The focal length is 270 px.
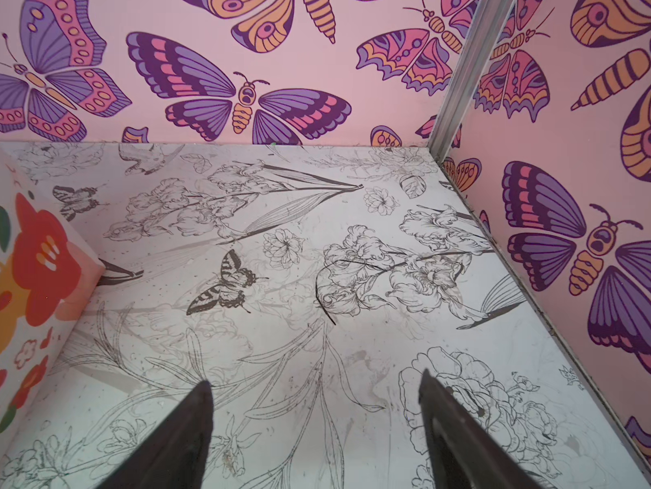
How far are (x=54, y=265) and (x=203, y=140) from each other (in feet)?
1.266

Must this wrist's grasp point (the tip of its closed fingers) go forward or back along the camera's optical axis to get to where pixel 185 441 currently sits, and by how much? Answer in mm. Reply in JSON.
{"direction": "back", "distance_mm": 20}

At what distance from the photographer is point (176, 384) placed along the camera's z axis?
0.804ft

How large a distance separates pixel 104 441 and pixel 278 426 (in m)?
0.136

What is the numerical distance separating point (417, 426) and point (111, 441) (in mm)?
252

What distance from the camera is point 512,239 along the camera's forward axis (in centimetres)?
44.3

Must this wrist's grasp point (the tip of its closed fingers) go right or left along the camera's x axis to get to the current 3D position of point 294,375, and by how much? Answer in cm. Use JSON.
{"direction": "left", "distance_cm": 2.5}

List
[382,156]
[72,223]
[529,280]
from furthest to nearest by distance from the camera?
[382,156], [529,280], [72,223]

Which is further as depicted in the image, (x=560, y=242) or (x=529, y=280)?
(x=529, y=280)

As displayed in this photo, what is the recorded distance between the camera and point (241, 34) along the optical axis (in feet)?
1.405

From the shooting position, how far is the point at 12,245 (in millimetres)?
169

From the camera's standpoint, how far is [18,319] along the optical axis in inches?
7.06

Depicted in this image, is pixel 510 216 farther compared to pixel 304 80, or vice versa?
pixel 304 80

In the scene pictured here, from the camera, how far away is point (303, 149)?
521 millimetres

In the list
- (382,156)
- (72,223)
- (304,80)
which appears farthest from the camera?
(382,156)

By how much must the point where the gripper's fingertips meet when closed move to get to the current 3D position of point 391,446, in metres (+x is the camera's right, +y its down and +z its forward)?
(0.060, 0.109, 0.141)

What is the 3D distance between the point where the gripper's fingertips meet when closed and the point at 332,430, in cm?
17.4

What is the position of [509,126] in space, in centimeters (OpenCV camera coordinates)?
(28.7, -17.3, 44.0)

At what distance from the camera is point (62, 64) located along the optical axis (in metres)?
0.417

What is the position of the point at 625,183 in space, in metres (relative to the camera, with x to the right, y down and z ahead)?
(0.312, -0.060, 0.299)

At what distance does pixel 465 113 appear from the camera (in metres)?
0.538

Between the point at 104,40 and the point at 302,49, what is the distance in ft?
1.009

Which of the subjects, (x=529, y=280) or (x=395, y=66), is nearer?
(x=529, y=280)

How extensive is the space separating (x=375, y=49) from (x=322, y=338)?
1.489ft

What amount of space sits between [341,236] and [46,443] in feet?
1.098

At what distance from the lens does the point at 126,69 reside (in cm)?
43.6

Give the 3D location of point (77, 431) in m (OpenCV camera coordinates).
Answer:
(-0.199, 0.140, 0.216)
